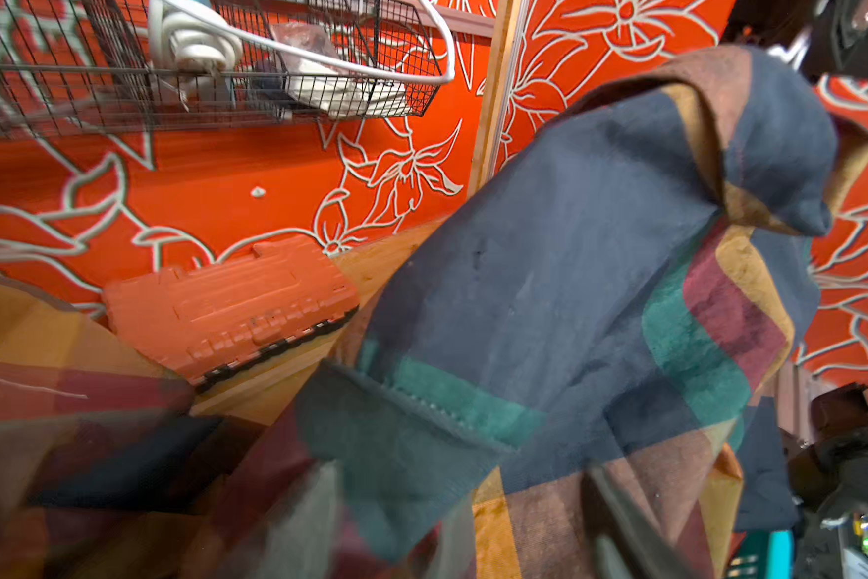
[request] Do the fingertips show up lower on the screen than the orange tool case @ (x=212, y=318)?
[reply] Yes.
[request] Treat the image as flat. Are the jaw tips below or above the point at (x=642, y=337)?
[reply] The jaw tips appear below the point at (x=642, y=337) in the image.
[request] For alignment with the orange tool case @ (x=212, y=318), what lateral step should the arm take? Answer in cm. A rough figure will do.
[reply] Something like 31 cm to the left.
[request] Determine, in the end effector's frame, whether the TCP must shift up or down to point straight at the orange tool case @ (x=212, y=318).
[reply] It's down.
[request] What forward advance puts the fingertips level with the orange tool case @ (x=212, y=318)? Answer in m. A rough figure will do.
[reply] Around 0.29 m forward.
